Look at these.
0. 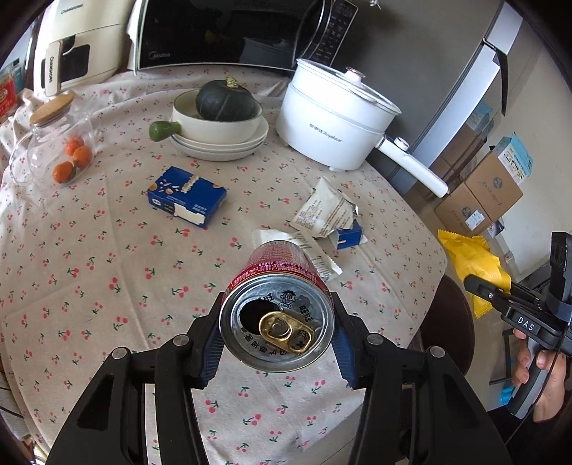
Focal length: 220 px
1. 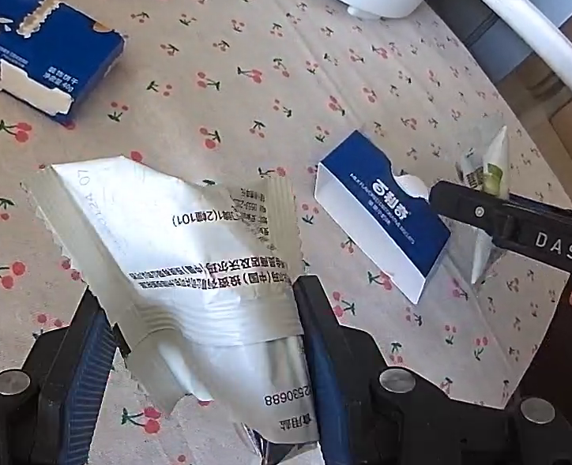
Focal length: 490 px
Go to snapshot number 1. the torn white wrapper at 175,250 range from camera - 0.10 metres
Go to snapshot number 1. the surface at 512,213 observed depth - 0.20 metres
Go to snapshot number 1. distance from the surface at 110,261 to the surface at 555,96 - 1.52 metres
